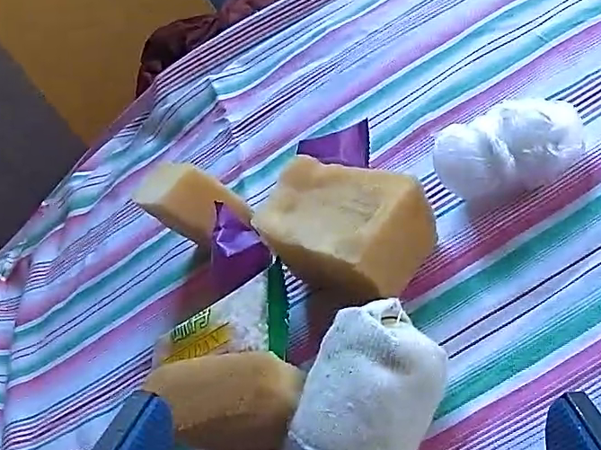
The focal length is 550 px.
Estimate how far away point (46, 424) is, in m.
0.349
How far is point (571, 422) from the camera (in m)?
0.101
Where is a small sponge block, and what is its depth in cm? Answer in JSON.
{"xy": [357, 230], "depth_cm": 24.6}
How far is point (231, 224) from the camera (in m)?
0.312
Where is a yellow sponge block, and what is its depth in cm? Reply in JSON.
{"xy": [233, 404], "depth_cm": 20.8}
